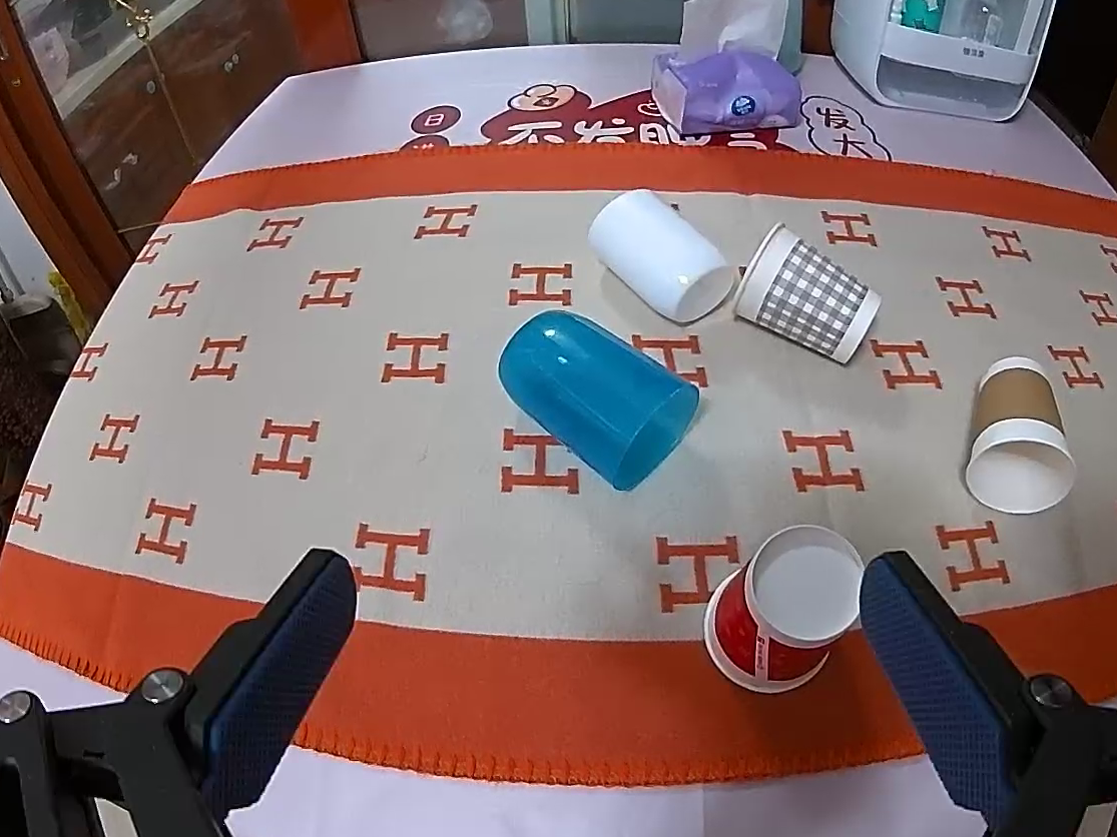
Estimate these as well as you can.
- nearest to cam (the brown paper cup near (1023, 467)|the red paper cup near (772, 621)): the red paper cup
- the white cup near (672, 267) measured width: 5.8 cm
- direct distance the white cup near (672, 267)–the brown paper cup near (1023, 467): 25.7 cm
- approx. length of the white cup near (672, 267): 10.2 cm
